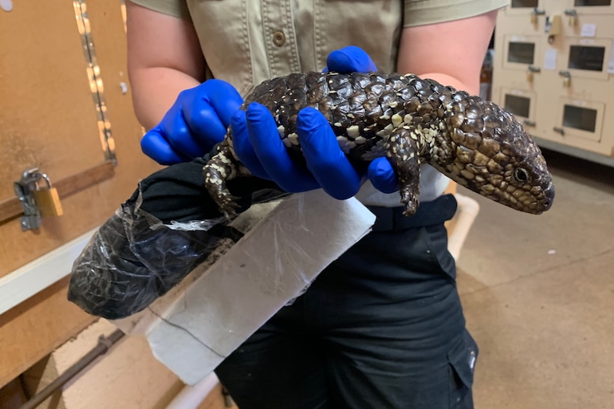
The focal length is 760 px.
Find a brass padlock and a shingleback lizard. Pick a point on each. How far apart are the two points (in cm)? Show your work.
Brass padlock: at (48, 199), depth ≈ 100.7 cm
Shingleback lizard: at (404, 136), depth ≈ 65.1 cm
Offset across the image ≈ 44.8 cm
Depth offset = 100.7 - 65.1 = 35.6 cm
Distance = √(offset across the image² + depth offset²) = √(44.8² + 35.6²) = 57.2 cm
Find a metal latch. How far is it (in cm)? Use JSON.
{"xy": [37, 198], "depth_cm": 100.4}
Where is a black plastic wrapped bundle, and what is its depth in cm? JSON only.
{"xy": [157, 239], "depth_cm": 74.2}
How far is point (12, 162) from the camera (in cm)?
97.6
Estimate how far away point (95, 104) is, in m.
1.104
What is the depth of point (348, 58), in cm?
68.8
